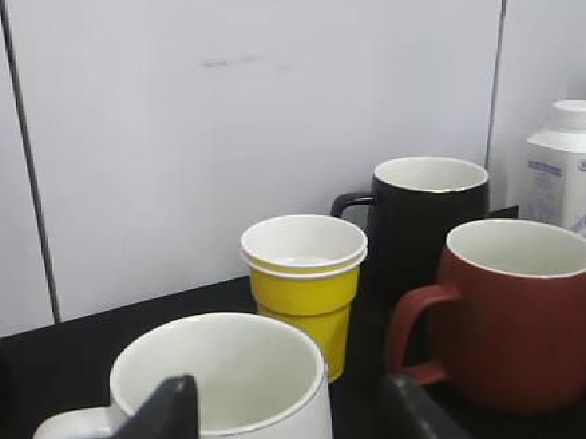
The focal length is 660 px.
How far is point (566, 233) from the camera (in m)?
0.377
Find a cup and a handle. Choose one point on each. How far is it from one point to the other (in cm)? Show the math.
Cup: at (515, 321), depth: about 34.1 cm
Handle: at (414, 301), depth: about 35.2 cm
Offset across the image: about 5.1 cm
Depth offset = 35.2 - 34.1 = 1.1 cm
Distance = sqrt(offset across the image^2 + depth offset^2) = sqrt(5.1^2 + 1.1^2) = 5.2 cm
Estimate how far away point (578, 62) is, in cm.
64.0
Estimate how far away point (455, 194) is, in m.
0.448
